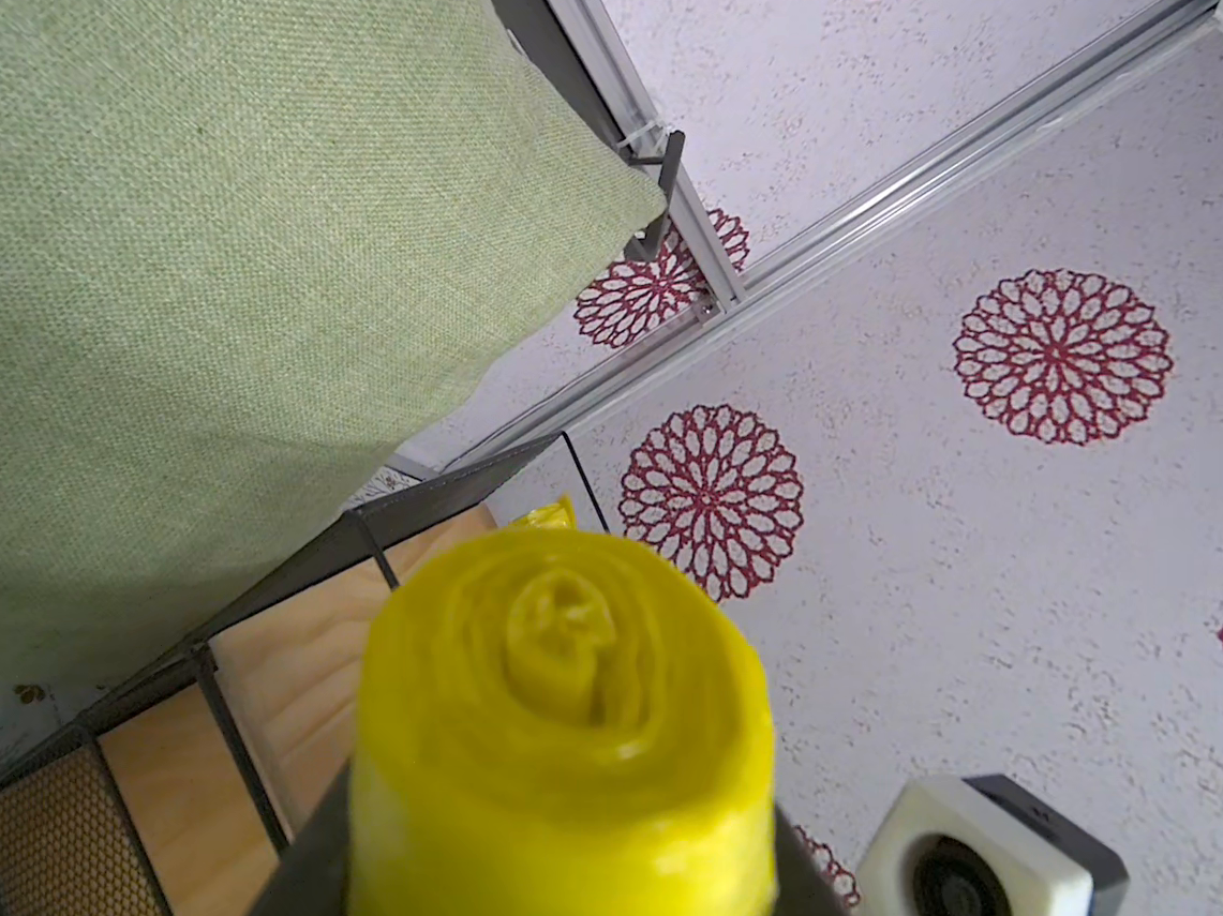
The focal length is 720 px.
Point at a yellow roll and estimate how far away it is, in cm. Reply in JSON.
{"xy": [564, 731], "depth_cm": 6.4}
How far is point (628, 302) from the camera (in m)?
0.764
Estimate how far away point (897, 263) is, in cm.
79.0
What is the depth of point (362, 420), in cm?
32.7
